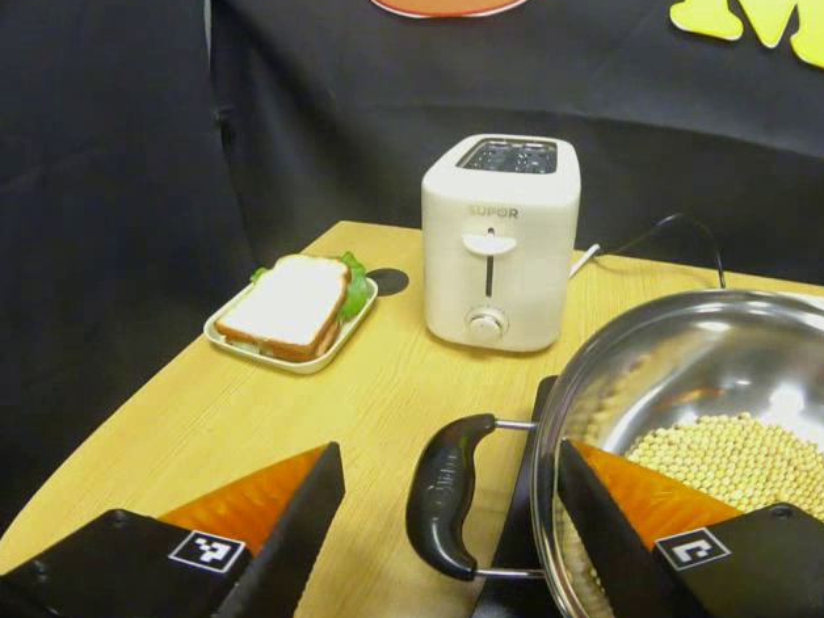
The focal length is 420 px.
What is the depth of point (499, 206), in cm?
28.3
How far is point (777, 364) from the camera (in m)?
0.213
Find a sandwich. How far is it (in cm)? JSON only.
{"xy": [307, 297], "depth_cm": 35.5}
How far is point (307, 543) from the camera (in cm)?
9.2
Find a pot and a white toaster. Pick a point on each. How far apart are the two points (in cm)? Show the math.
Pot: pixel (715, 349), depth ≈ 22.0 cm
White toaster: pixel (499, 188), depth ≈ 28.5 cm
Gap in the image plane ≈ 17.8 cm
Depth gap = 28.5 - 22.0 = 6.5 cm
Total distance = sqrt(gap in the image plane^2 + depth gap^2) = sqrt(17.8^2 + 6.5^2) = 18.9 cm
